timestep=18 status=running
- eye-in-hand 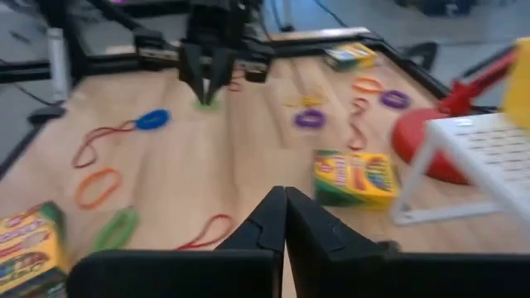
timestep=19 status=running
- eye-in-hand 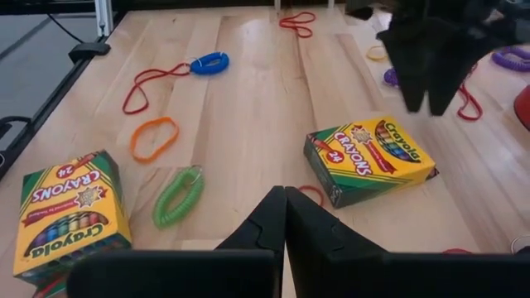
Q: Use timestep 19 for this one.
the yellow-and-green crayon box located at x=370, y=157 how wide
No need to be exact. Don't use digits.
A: Ten centimetres
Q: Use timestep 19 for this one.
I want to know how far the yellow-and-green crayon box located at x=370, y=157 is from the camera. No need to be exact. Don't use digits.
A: Twenty-four centimetres
